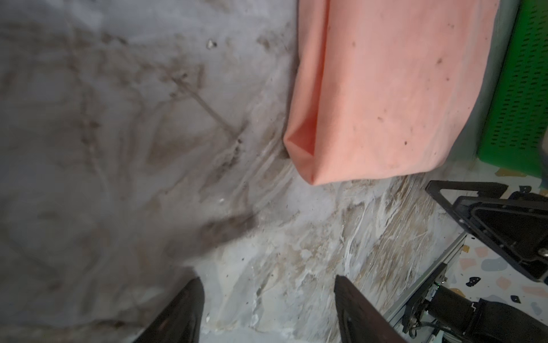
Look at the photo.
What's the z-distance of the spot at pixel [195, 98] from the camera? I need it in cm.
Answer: Approximately 7.9 cm.
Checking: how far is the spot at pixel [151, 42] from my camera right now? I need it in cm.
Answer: The camera is 6.7 cm from the spot at pixel [151, 42].
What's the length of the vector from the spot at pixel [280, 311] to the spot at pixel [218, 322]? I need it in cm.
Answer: Best guess: 5.0 cm.
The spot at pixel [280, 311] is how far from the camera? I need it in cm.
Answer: Close to 14.3 cm.
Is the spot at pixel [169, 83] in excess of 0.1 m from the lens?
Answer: No.
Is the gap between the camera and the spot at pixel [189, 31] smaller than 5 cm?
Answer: No.
